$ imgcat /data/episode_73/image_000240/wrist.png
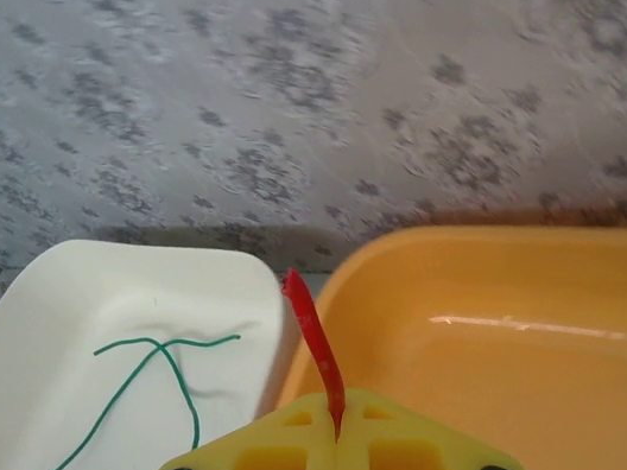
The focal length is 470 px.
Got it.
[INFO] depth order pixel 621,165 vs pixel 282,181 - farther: Pixel 282,181
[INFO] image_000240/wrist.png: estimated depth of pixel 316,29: 0.171m
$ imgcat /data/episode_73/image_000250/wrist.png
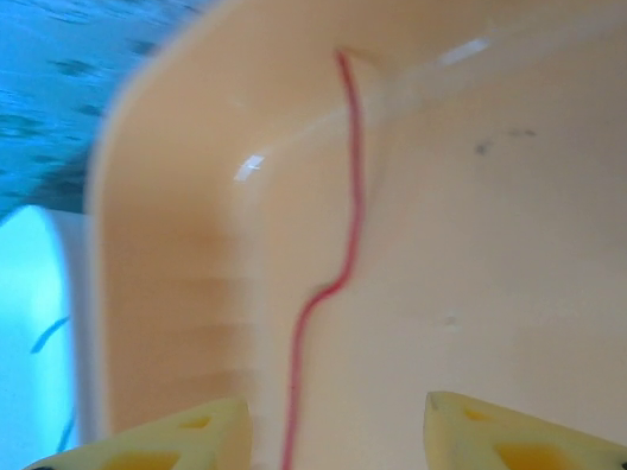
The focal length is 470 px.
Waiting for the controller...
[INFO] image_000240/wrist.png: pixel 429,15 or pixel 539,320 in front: Pixel 429,15
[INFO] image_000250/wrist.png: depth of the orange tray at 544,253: 0.139m
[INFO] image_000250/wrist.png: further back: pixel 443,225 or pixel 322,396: Pixel 322,396
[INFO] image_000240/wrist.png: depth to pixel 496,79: 0.168m
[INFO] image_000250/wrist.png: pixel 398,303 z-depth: 0.173m
